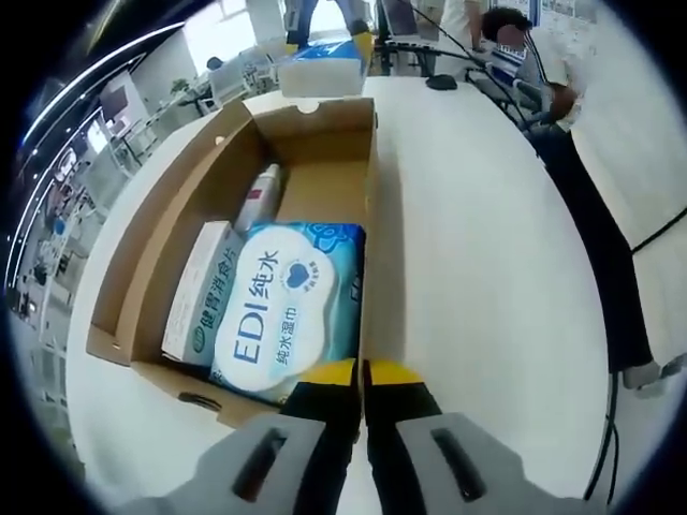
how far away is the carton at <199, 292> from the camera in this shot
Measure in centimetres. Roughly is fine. The carton at <199, 292> sits about 13 cm away.
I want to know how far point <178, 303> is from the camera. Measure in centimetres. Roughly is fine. That's 13 cm.
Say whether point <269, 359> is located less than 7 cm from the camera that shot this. no
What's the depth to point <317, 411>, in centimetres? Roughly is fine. Approximately 6 cm.
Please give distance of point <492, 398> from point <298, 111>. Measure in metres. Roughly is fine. Somewhere around 0.35 m.
